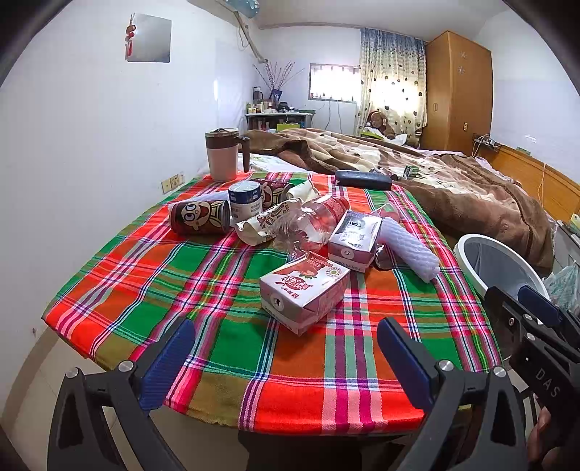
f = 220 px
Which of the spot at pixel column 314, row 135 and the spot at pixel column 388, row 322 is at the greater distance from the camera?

the spot at pixel column 314, row 135

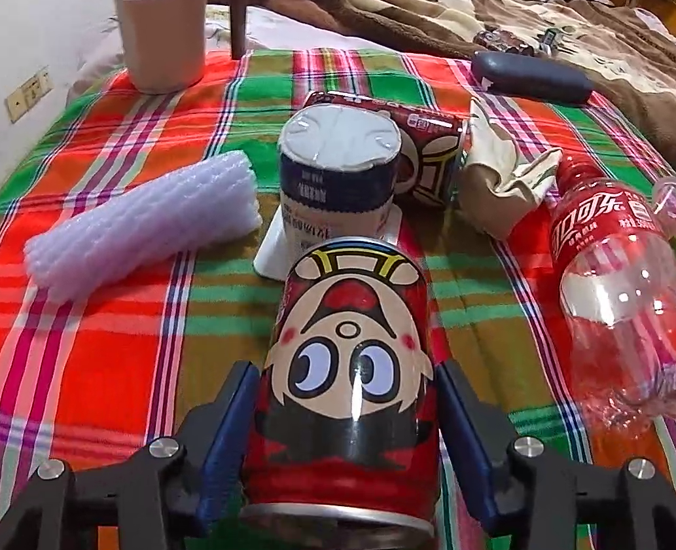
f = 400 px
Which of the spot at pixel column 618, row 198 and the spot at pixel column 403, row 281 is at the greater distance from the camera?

the spot at pixel column 618, row 198

